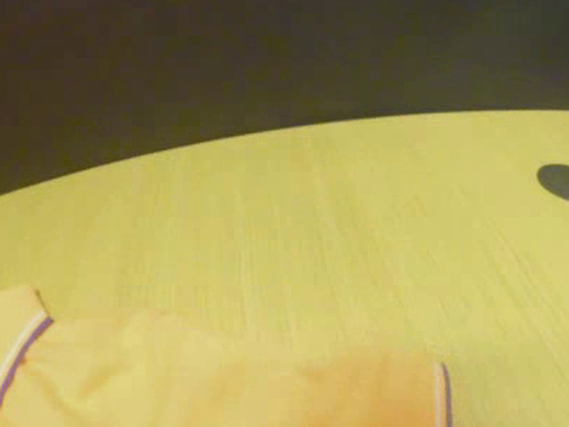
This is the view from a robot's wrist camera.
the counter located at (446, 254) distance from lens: 25.4 cm
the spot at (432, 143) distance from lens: 37.3 cm
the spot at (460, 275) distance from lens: 23.7 cm
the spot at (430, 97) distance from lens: 41.9 cm
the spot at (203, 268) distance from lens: 27.6 cm
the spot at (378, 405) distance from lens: 17.7 cm
